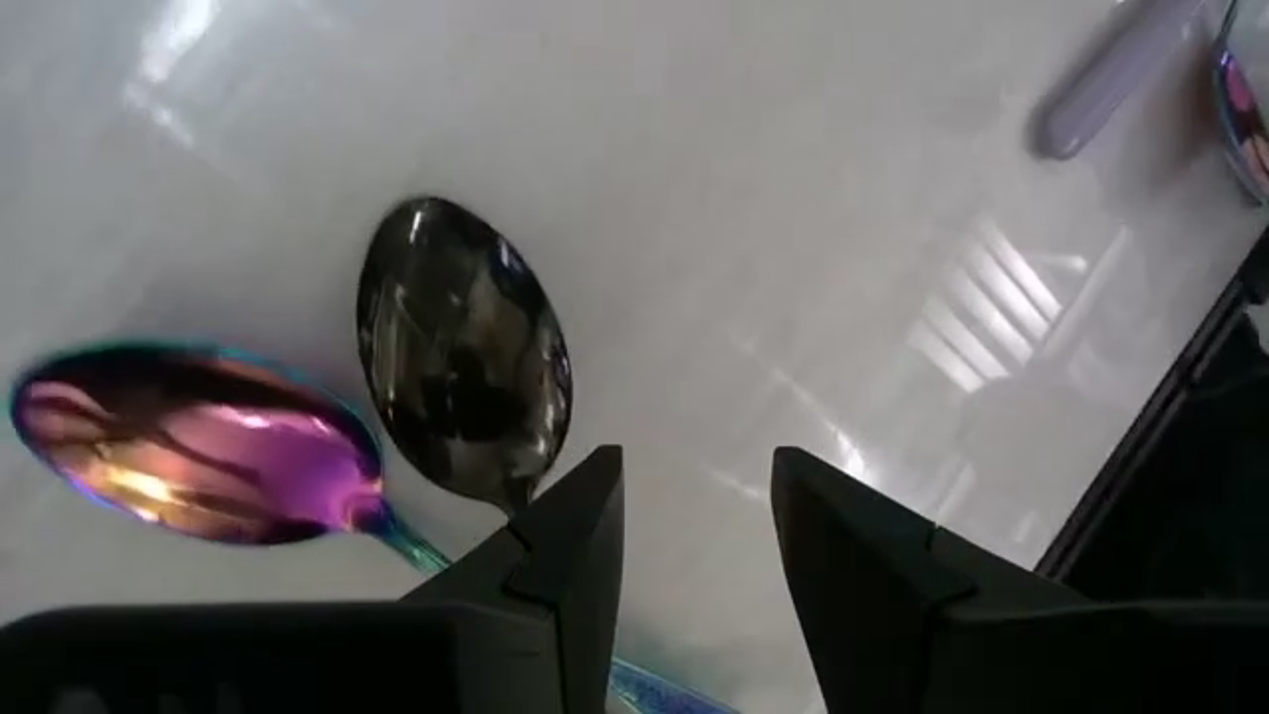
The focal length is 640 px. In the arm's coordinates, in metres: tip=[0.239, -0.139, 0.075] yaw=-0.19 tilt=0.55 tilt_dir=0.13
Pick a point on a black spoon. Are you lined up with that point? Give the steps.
Black spoon: at (466, 377)
Spot straight below the gripper: (536, 389)
Gap right in the picture ≈ -0.018 m
Gap up in the picture ≈ 0.006 m
Picture right, in the arm's axes = (cos(yaw), sin(yaw)) = (cos(-0.19), sin(-0.19)) = (0.982, -0.189)
Picture up, in the arm's axes = (-sin(yaw), cos(yaw)) = (0.189, 0.982)
Move = gap right × picture right + gap up × picture up = -0.018 × (0.982, -0.189) + 0.006 × (0.189, 0.982) = (-0.017, 0.009) m
New position = tip + move = (0.239, -0.139) + (-0.017, 0.009) = (0.222, -0.130) m
Length of the move = √((-0.017)² + 0.009²) = 0.019 m
Lined up (within 0.02 m)? 0.019 < 0.02, so yes
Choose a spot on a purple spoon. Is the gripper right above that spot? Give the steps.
Purple spoon: at (199, 441)
Spot straight below the gripper: (536, 389)
Gap right in the picture ≈ -0.078 m
Gap up in the picture ≈ -0.005 m
Picture right, in the arm's axes = (cos(yaw), sin(yaw)) = (cos(-0.19), sin(-0.19)) = (0.982, -0.189)
Picture up, in the arm's axes = (-sin(yaw), cos(yaw)) = (0.189, 0.982)
Move = gap right × picture right + gap up × picture up = -0.078 × (0.982, -0.189) + (-0.005) × (0.189, 0.982) = (-0.078, 0.010) m
New position = tip + move = (0.239, -0.139) + (-0.078, 0.010) = (0.161, -0.129) m
Length of the move = √((-0.078)² + 0.010²) = 0.079 m
Lined up (within 0.02 m)? 0.079 ≥ 0.02, so no
